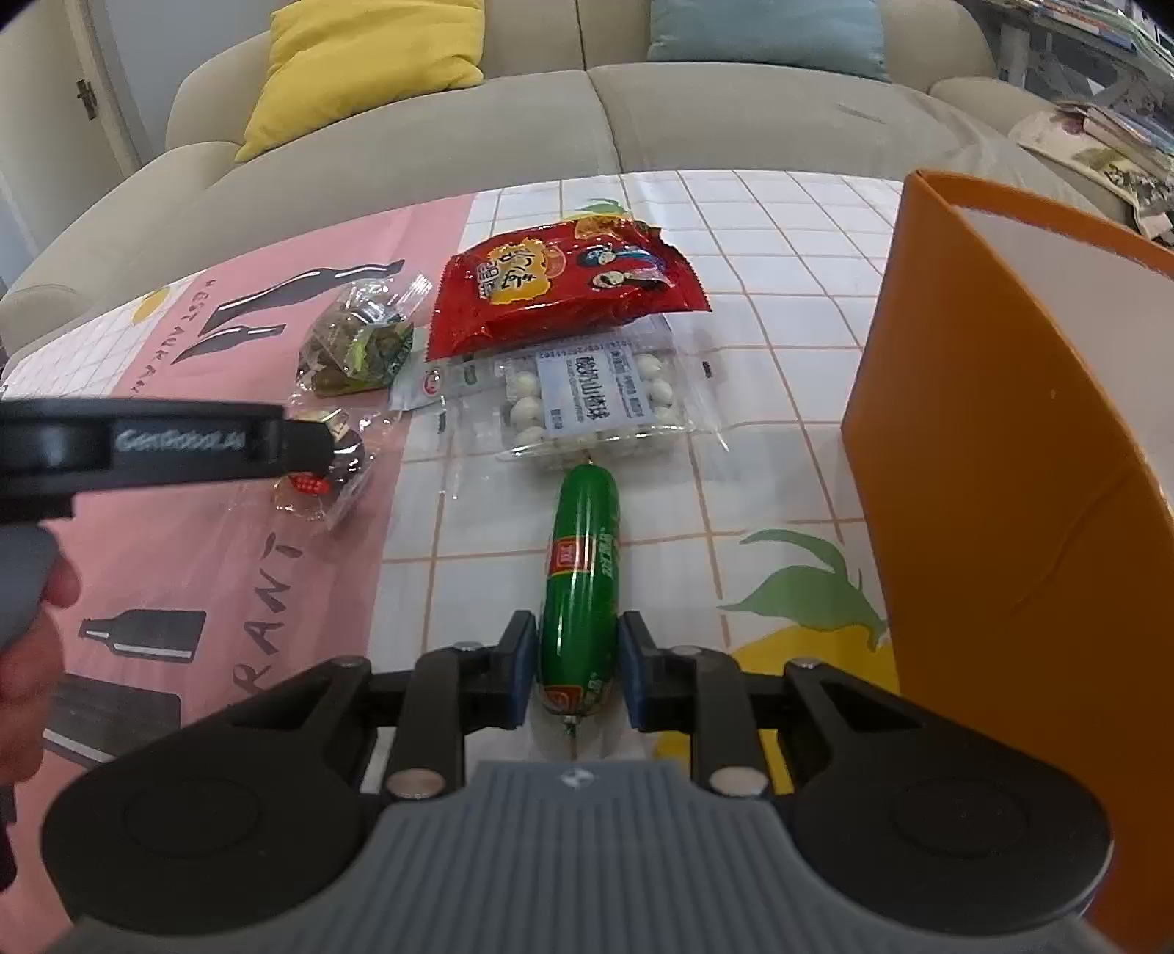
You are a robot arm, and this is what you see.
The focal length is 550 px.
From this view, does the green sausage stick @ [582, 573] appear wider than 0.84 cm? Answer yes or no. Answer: yes
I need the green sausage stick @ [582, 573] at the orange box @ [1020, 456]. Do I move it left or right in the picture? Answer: right
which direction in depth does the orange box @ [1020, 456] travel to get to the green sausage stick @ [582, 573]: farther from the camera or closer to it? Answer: farther
